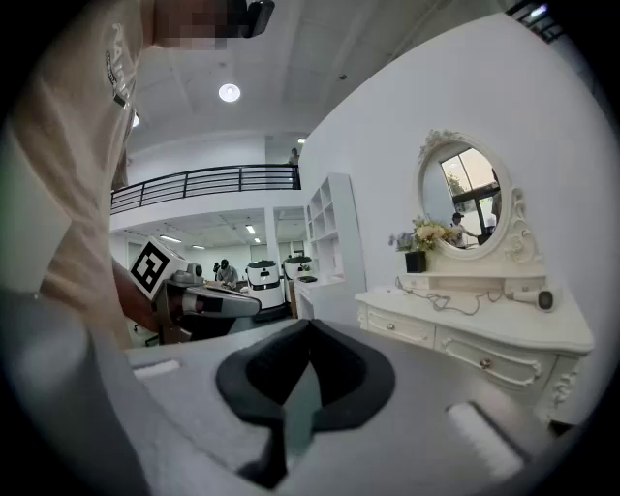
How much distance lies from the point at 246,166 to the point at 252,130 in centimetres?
119.8

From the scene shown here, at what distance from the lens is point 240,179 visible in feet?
11.44

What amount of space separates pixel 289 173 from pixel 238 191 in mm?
1478

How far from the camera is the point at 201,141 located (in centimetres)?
332.5

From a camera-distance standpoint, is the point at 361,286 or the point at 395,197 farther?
the point at 361,286

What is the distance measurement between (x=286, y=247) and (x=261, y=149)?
11.469ft

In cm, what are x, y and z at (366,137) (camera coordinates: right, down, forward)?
(54.2, -105.0, 116.8)

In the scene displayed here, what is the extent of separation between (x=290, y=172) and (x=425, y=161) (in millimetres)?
3784

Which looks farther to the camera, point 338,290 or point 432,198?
point 338,290

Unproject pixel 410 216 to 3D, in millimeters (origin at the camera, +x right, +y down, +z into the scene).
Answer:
(698, -206, 898)

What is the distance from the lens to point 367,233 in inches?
55.60

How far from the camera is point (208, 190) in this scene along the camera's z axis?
3249 mm

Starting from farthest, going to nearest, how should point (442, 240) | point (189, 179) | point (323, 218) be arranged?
point (189, 179)
point (323, 218)
point (442, 240)

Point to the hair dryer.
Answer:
(542, 298)

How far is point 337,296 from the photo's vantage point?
140.8cm

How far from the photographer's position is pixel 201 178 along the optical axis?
3.23 metres

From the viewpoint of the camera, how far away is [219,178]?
3362 mm

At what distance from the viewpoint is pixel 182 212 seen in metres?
2.94
